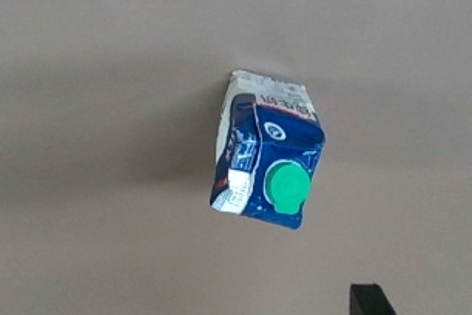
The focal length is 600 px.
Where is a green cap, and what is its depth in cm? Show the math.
Position in the image: (287, 179)
Edge pixels: (275, 208), (297, 164)
Apparent span = √((297 - 275)² + (208 - 164)²) = 49 px
True span ≈ 3.4 cm
Depth = focal length · true span / apparent span = 600 · 3.4 / 49 = 41.6 cm
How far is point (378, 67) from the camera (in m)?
0.606
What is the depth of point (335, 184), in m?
0.630
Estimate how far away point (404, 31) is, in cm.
59.9
